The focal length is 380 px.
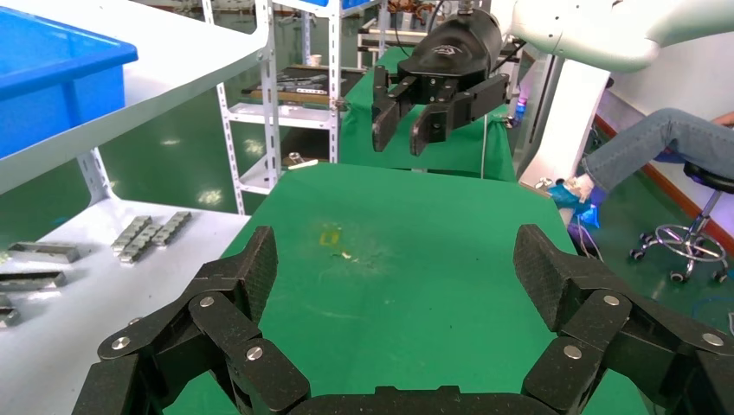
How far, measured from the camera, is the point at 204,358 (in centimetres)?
10.4

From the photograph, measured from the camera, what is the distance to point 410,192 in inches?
29.67

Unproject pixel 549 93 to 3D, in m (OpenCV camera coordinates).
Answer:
(0.728, -0.477, 1.506)

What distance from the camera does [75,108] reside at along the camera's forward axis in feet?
1.00

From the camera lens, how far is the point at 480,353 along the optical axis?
45.2cm

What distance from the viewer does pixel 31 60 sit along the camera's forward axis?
386 millimetres

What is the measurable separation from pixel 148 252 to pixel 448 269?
561 mm

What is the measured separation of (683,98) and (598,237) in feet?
3.67

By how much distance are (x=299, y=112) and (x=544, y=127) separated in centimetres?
100.7

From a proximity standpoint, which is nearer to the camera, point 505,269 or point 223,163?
point 505,269

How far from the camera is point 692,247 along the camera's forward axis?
1908mm

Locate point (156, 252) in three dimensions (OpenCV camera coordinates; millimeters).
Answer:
(-405, 77, 717)

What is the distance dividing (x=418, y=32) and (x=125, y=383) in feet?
9.33

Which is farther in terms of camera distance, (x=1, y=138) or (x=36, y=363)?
(x=36, y=363)

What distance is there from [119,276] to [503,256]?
2.154ft

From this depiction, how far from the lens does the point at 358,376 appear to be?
0.42 m

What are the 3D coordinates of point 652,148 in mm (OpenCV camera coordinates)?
(1210, -272, 1589)

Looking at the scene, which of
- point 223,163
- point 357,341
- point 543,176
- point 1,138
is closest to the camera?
point 1,138

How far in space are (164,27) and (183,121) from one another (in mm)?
2522

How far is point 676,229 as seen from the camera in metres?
2.12

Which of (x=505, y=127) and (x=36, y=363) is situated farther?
(x=505, y=127)

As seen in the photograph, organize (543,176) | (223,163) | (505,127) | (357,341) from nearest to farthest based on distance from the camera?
(357,341), (505,127), (543,176), (223,163)

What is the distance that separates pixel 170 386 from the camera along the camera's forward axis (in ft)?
0.33
